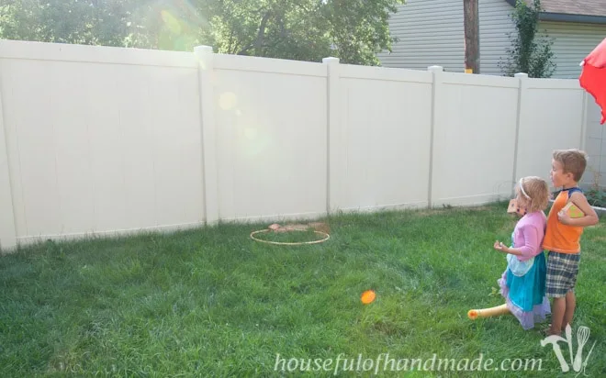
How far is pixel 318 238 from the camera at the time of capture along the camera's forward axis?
17.8 feet

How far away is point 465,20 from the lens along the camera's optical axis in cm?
1008

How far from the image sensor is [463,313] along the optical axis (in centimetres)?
365

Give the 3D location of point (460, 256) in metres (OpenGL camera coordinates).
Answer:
(1.46, -0.63, -4.85)

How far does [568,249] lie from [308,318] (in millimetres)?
1736

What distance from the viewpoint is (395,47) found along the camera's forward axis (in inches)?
642

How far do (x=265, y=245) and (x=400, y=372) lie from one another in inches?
90.4

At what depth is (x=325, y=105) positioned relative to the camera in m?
6.45

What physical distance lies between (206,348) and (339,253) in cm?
204

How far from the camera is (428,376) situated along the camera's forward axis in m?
2.86

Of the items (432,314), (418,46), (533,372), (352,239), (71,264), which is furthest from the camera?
(418,46)

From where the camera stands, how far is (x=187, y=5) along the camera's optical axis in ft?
43.2

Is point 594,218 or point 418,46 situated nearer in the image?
point 594,218

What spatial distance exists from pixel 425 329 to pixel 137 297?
2.01m

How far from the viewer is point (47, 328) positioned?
10.5ft

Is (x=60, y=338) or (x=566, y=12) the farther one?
(x=566, y=12)

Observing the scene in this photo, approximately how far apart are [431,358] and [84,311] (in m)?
2.22

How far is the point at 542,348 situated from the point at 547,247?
0.64 m

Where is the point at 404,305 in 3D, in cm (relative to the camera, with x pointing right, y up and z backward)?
(72, -83, -372)

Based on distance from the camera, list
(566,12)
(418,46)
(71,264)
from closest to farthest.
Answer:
(71,264) → (566,12) → (418,46)

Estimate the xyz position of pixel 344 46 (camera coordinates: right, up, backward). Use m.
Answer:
(1.17, 4.00, -14.68)

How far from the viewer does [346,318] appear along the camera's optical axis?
3.50 metres

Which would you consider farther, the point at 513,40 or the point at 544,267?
the point at 513,40
